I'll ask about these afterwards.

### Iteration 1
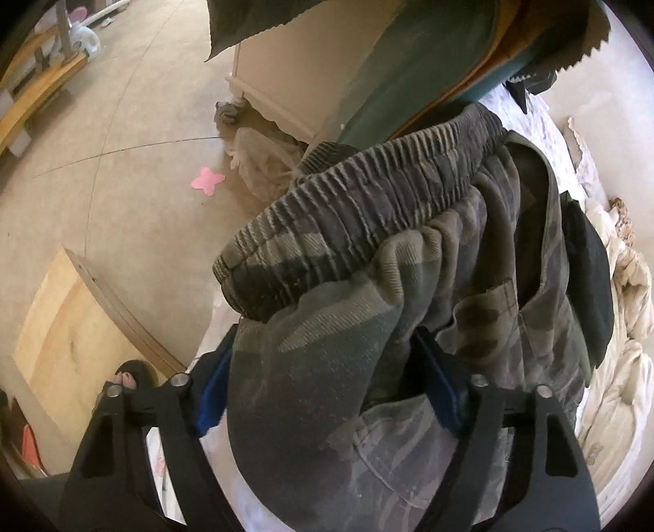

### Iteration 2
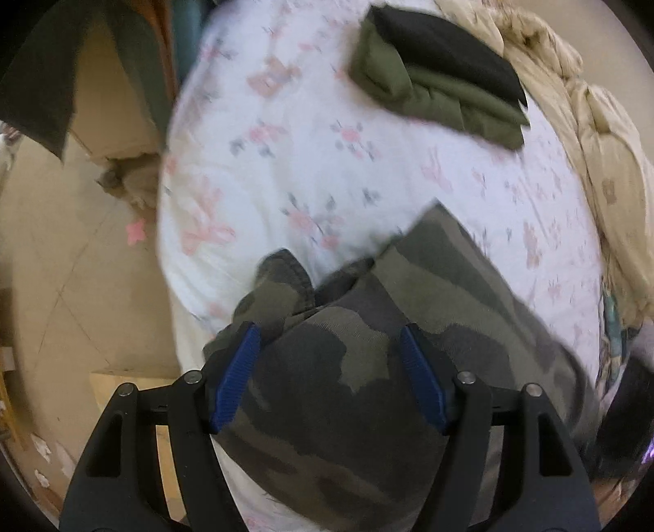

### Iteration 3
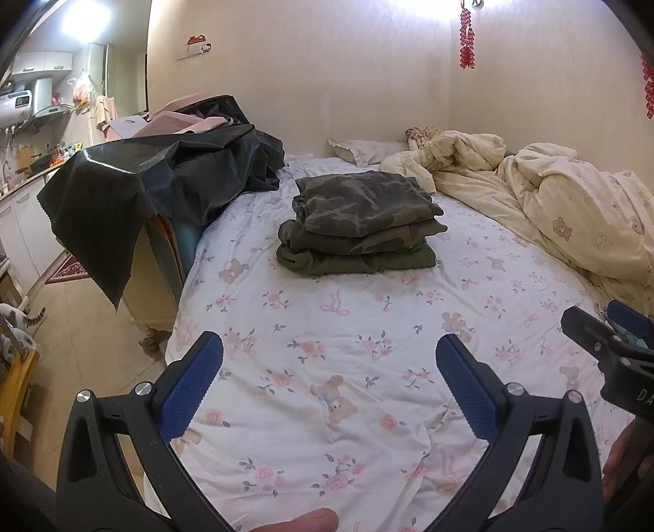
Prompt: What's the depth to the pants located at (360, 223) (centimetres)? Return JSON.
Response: {"estimate_cm": 46.1}

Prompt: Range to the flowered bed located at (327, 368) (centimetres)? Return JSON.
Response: {"estimate_cm": 30.6}

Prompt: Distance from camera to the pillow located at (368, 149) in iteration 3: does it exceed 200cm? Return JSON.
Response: {"estimate": false}

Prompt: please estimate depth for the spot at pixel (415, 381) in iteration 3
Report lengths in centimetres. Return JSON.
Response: {"estimate_cm": 28.6}

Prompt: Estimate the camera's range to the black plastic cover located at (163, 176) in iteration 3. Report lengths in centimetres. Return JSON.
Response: {"estimate_cm": 33.9}

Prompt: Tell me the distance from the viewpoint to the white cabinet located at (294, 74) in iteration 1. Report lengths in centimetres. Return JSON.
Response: {"estimate_cm": 36.9}

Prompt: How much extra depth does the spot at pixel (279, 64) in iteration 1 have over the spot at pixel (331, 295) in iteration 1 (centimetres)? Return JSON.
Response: {"estimate_cm": 29.1}

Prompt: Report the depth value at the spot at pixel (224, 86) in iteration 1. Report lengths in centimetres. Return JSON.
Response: {"estimate_cm": 60.4}

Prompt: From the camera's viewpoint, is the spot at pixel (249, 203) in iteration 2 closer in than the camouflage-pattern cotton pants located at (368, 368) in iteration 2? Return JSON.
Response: {"estimate": false}

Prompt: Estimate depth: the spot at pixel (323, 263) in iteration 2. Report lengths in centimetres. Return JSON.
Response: {"estimate_cm": 19.1}

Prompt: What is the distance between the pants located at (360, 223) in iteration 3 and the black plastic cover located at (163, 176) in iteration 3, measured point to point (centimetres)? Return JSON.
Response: {"estimate_cm": 36.5}

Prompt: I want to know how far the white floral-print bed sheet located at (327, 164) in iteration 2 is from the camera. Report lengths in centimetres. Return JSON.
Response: {"estimate_cm": 21.2}

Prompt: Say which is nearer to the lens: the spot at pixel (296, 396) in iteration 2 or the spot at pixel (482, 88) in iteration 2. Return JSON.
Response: {"estimate": "spot at pixel (296, 396) in iteration 2"}

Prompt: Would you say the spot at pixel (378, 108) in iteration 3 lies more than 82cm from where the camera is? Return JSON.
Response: {"estimate": true}

